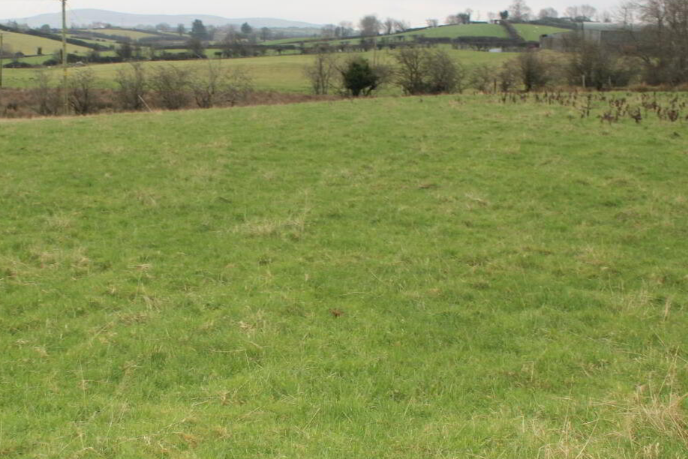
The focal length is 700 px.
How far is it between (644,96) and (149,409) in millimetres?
30495

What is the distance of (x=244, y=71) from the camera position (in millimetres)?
60169

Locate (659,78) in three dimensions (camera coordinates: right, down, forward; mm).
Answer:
(18633, -8982, 45930)

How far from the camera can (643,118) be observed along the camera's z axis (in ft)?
83.3

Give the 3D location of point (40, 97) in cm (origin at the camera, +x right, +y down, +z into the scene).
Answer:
(-1782, -785, 3960)

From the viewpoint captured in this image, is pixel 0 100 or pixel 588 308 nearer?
pixel 588 308

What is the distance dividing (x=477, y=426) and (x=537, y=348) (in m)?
2.36

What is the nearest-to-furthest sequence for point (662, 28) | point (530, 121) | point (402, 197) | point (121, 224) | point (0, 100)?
point (121, 224), point (402, 197), point (530, 121), point (0, 100), point (662, 28)

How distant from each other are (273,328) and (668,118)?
20818 millimetres

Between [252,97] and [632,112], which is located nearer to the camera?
[632,112]

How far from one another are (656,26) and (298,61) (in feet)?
116

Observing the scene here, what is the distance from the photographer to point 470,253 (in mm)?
12102

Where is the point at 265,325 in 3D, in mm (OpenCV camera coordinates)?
(-994, 1220, 8783)

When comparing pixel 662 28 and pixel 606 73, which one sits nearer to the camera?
pixel 606 73

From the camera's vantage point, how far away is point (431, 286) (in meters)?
10.6

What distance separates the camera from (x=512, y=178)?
16962 mm

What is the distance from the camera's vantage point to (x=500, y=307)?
32.7 feet

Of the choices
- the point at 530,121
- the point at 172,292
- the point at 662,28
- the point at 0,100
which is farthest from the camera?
the point at 662,28

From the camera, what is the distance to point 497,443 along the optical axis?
621 centimetres

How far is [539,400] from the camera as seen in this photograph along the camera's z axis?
23.7ft

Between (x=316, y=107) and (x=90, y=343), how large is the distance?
22.3m

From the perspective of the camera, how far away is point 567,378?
7.81m

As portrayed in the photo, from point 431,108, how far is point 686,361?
21.4m
